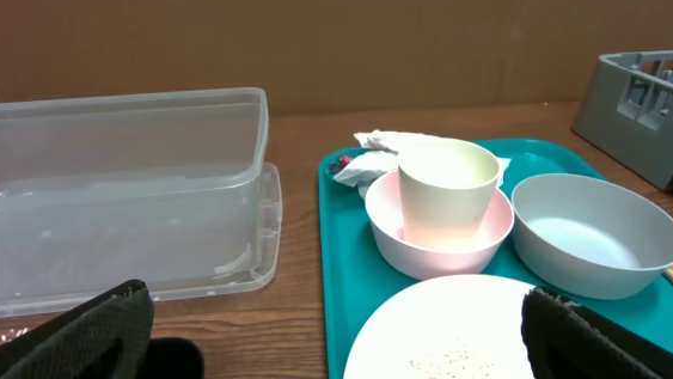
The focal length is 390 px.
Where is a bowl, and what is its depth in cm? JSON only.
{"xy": [599, 240], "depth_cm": 34.2}
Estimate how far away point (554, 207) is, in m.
0.360
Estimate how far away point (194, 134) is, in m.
0.430
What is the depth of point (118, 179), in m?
0.441
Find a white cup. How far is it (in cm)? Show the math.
Pixel: (448, 167)
Edge pixels: (448, 139), (448, 250)
Size in the image = 250 - 139 = 111 px
Physical size: about 9.1 cm
Depth = focal length * physical size / size in the image = 390 * 9.1 / 111 = 32.0 cm
